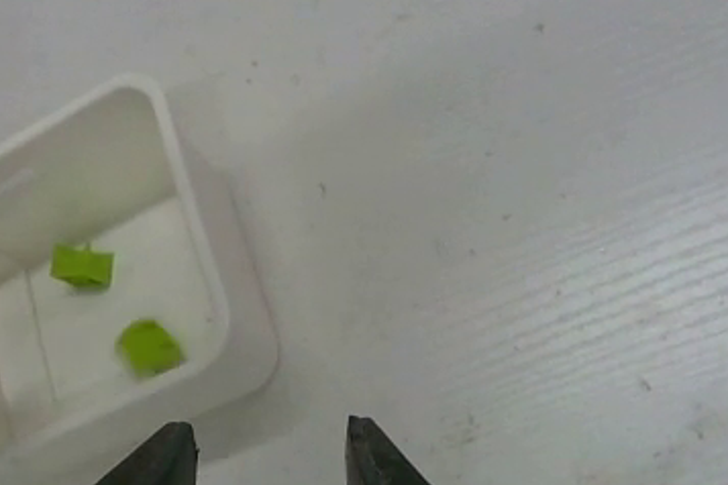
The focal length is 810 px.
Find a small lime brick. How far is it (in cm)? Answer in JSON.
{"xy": [78, 265], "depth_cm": 29.3}
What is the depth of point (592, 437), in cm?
23.1
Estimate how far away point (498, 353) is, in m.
0.25
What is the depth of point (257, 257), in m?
0.28
